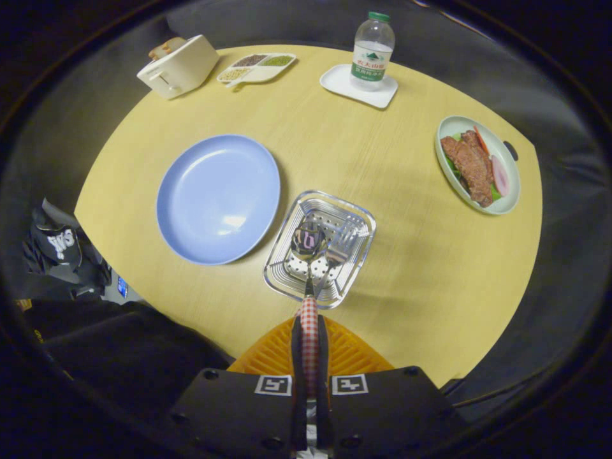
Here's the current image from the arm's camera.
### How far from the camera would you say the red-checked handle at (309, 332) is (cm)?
11.3 cm.

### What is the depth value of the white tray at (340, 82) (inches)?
11.2 in.

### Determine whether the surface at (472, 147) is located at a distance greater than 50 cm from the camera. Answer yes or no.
No.

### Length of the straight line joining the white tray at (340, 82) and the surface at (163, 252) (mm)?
449 mm.

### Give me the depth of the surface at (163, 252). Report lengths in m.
0.275 m.

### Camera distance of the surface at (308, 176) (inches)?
10.7 in.

